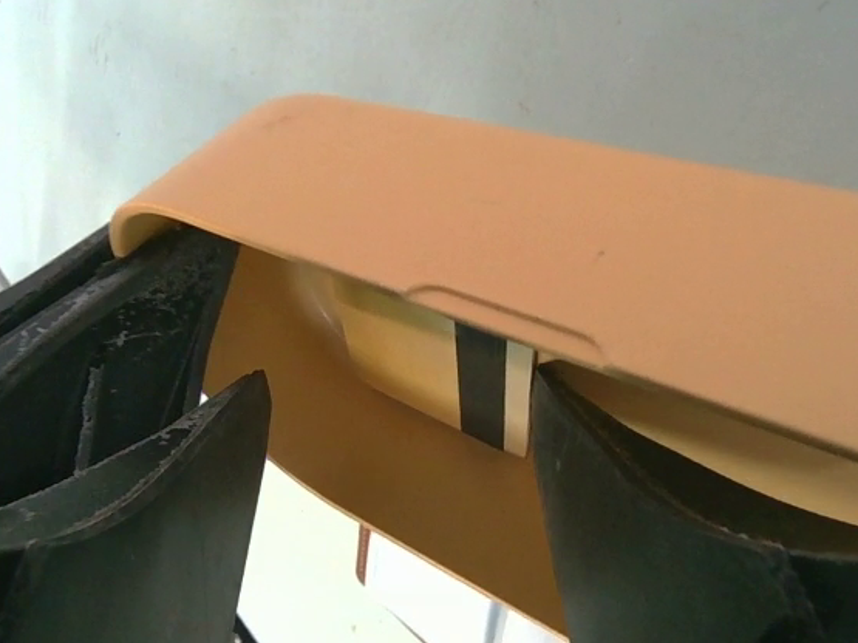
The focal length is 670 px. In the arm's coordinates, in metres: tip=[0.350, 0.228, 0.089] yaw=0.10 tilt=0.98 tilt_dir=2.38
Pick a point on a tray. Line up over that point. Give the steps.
Tray: pixel (673, 251)
Going straight down, the gripper lands at: (578, 330)
Offset right in the picture ≈ 0.064 m
Offset up in the picture ≈ 0.037 m
Picture right, in the arm's axes = (cos(yaw), sin(yaw)) = (cos(0.10), sin(0.10)) = (0.995, 0.100)
Picture up, in the arm's axes = (-sin(yaw), cos(yaw)) = (-0.100, 0.995)
Move = offset right × picture right + offset up × picture up = 0.064 × (0.995, 0.100) + 0.037 × (-0.100, 0.995) = (0.060, 0.043) m
New position = tip + move = (0.350, 0.228) + (0.060, 0.043) = (0.410, 0.271) m
Length of the move = √(0.060² + 0.043²) = 0.074 m
Lined up already (within 0.02 m)? 0.074 ≥ 0.02, so no
